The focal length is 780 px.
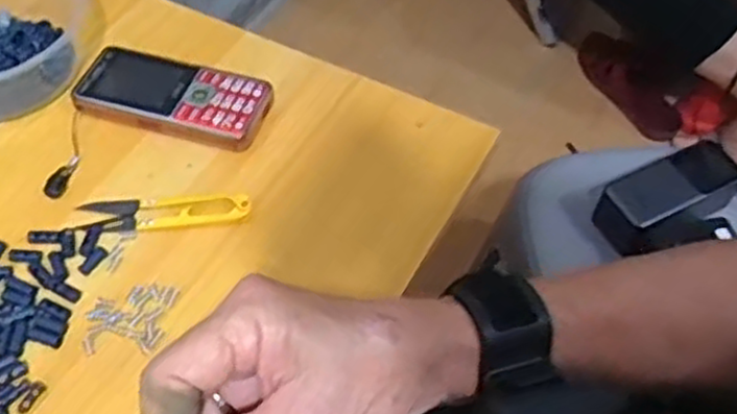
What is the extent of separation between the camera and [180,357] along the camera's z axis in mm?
300

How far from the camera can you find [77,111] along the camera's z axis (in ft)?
1.74

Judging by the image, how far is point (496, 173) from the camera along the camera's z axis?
56.02 inches

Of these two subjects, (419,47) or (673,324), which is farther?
(419,47)

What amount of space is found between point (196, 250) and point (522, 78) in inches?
38.55

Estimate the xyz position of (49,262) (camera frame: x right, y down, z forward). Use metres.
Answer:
(-0.189, 0.033, 0.463)

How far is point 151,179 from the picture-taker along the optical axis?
1.673ft

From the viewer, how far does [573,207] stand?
74.1 cm

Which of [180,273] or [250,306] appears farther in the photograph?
[180,273]

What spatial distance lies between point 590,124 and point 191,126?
95.0cm

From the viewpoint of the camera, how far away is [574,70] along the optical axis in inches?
50.94

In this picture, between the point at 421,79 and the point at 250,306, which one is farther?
the point at 421,79

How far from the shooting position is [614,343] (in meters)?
0.35

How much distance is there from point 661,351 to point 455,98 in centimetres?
107.9

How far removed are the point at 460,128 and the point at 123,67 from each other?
9.47 inches

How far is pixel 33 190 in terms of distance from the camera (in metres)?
0.49

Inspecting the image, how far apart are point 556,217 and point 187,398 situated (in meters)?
0.51

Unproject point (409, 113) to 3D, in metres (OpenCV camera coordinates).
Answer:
(0.029, -0.065, 0.543)

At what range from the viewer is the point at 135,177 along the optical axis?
50.8 cm

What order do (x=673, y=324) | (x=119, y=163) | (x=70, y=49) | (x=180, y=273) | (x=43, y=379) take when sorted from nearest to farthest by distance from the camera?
(x=673, y=324) → (x=43, y=379) → (x=180, y=273) → (x=119, y=163) → (x=70, y=49)

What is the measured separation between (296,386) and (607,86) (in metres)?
1.11

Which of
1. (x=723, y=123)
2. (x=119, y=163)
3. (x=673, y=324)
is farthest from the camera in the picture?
(x=723, y=123)

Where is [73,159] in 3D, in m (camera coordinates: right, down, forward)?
(-0.192, -0.031, 0.509)
